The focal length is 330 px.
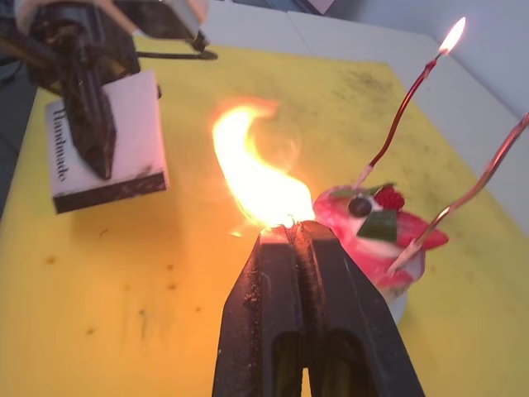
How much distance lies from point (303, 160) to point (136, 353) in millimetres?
235

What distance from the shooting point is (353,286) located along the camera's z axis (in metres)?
0.068

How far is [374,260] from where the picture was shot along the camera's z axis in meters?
0.194

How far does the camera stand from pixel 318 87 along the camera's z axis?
45.5 centimetres

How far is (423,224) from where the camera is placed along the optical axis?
0.662 ft

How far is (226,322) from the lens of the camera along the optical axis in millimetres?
64

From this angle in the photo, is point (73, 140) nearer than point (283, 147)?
Yes

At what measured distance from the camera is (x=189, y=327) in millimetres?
207

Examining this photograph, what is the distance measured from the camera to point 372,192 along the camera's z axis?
21.7cm

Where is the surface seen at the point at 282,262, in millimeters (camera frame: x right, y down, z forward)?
(4, 15, 73)

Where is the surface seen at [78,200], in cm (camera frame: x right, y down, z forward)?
(-11.9, 0.3, 20.5)

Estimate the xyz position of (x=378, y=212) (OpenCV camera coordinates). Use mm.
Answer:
(71, 11, 200)

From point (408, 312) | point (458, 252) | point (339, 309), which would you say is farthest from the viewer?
point (458, 252)

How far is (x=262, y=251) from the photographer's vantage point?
0.077 metres

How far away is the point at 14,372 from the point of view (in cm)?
17.2

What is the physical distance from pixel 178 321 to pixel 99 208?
0.357 ft

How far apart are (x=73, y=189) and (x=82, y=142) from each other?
31 mm

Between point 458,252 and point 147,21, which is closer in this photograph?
point 147,21

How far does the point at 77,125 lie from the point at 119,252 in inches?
3.53

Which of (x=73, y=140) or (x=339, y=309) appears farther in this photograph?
(x=73, y=140)

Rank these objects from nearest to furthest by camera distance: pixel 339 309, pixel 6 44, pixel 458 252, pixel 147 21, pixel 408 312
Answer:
pixel 339 309
pixel 6 44
pixel 147 21
pixel 408 312
pixel 458 252

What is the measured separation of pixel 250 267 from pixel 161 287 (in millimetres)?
164

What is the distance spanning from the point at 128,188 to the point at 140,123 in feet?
0.137
